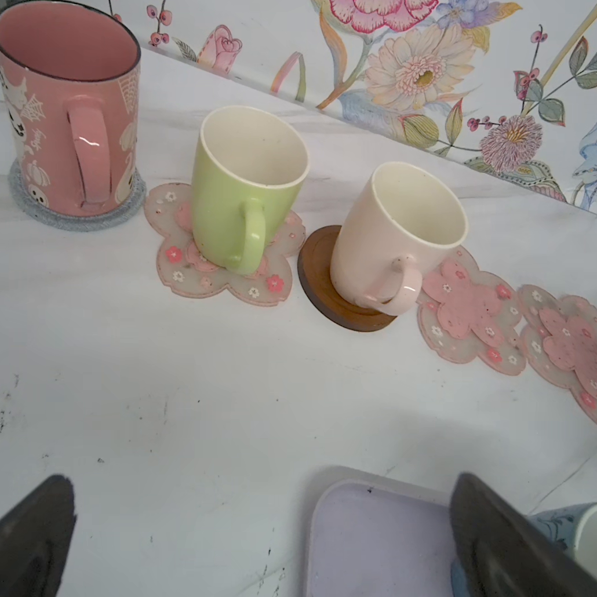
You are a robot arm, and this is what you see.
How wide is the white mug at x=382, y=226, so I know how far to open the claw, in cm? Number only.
7.4
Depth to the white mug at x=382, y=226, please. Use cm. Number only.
27.9
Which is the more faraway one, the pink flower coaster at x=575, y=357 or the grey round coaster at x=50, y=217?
pink flower coaster
